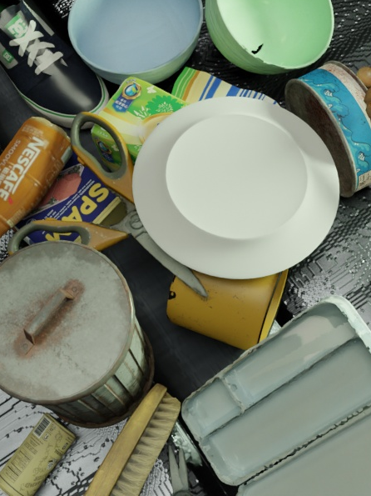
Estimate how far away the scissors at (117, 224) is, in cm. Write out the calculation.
Edge pixels: (29, 217), (207, 297)
Actual size parallel to the image plane ≈ 18.5 cm
Size in pixels = √((207 - 29)² + (297 - 217)²) = 195 px
Focal length ≈ 760 px
Depth = focal length · actual size / size in pixels = 760 · 18.5 / 195 = 72.1 cm
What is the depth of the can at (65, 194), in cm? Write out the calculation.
Edge pixels: (91, 171), (23, 246)
Actual size parallel to the image plane ≈ 10.7 cm
Size in pixels = √((91 - 23)² + (246 - 171)²) = 101 px
Depth = focal length · actual size / size in pixels = 760 · 10.7 / 101 = 80.5 cm
